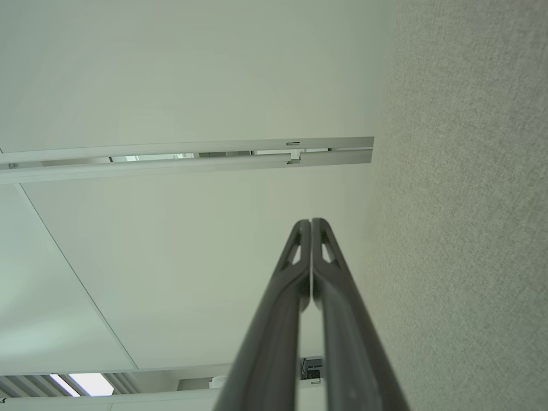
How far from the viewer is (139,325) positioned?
118.3 cm

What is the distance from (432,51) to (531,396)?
0.864 ft

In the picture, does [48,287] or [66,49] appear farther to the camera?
[48,287]

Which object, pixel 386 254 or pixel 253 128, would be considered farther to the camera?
pixel 253 128

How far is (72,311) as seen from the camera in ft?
3.745

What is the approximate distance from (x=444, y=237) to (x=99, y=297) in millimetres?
1222

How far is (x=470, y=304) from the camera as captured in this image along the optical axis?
0.636ft

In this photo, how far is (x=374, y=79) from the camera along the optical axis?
0.646 m

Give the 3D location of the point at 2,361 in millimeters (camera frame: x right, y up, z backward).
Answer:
(-1237, -709, -1329)

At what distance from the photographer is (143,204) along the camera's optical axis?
34.38 inches

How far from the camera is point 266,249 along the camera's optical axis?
0.945 m

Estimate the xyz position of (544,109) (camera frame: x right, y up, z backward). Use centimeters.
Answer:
(13.8, 4.9, -12.8)

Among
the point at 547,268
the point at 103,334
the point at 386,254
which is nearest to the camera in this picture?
the point at 547,268

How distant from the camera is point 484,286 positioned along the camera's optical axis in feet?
0.585

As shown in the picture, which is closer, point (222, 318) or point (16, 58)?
point (16, 58)

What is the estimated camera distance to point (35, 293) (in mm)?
1091

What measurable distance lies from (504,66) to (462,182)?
0.263ft

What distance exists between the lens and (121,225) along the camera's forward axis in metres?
0.917

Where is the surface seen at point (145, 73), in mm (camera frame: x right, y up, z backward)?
(-297, 306, -679)

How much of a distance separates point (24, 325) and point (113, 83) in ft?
3.658

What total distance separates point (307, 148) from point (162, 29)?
16.66 inches

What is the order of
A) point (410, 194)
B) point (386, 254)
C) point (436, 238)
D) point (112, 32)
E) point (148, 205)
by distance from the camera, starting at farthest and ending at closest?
point (148, 205) > point (112, 32) > point (386, 254) > point (410, 194) > point (436, 238)

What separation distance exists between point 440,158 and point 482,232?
0.241 ft
